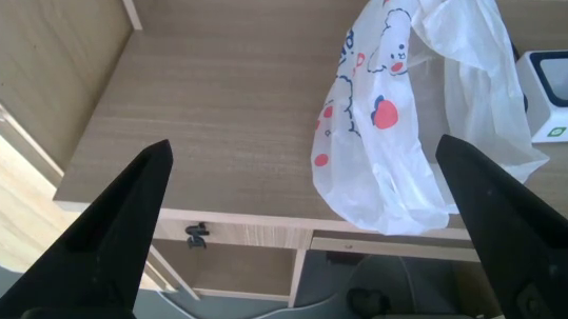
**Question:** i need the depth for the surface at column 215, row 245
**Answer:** The distance from the camera to the surface at column 215, row 245 is 100.4 cm.

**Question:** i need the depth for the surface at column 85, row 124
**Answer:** The distance from the camera to the surface at column 85, row 124 is 50.5 cm.

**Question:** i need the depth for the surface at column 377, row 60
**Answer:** The distance from the camera to the surface at column 377, row 60 is 33.2 cm.

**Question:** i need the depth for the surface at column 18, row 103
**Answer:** The distance from the camera to the surface at column 18, row 103 is 38.5 cm.

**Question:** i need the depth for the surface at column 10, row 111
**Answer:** The distance from the camera to the surface at column 10, row 111 is 37.4 cm.

